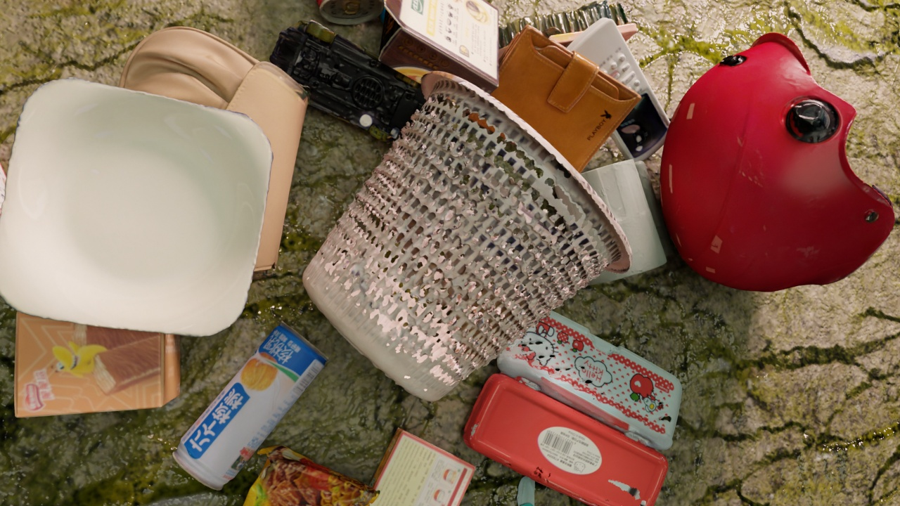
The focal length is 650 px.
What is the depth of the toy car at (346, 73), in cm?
59.0
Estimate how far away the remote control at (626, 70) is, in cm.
64.2
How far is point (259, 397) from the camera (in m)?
0.507
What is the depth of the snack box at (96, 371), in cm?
49.1
